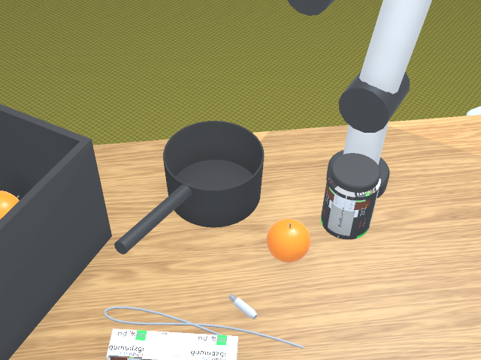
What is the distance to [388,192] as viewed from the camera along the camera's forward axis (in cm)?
113.0

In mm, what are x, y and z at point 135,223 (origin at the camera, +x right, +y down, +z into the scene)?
(-179, 74, 1072)

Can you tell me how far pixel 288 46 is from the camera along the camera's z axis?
2917 millimetres

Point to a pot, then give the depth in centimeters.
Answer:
[206,167], 116.1 centimeters

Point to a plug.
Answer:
(243, 307)

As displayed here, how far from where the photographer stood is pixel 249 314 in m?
0.939

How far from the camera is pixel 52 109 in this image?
2.579 meters

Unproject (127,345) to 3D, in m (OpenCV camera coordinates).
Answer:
(-0.157, 0.230, 0.870)

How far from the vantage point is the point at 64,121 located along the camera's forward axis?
253.2 cm

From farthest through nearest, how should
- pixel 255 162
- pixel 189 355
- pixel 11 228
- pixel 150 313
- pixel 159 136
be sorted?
pixel 159 136 → pixel 255 162 → pixel 150 313 → pixel 189 355 → pixel 11 228

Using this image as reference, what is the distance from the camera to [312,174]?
3.802ft

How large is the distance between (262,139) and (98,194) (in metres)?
0.383

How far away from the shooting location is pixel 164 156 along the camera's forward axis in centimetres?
105.0

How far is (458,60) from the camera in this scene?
2.862m

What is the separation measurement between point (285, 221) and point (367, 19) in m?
2.327

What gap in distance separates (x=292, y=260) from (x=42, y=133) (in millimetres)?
426

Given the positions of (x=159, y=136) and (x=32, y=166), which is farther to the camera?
(x=159, y=136)

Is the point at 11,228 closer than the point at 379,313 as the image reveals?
Yes

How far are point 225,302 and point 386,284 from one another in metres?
0.257
